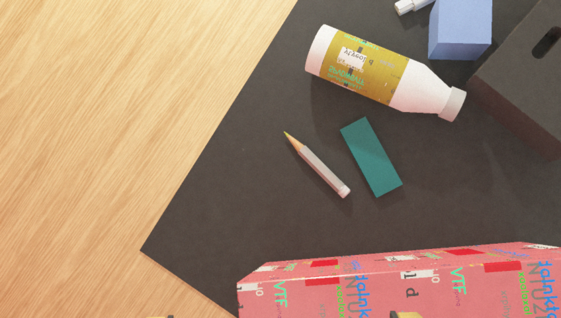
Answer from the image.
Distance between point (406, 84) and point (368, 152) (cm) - 7.5cm
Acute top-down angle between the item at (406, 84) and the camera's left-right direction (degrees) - 25 deg
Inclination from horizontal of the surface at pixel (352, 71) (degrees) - 34 deg
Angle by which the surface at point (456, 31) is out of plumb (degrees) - 90 deg
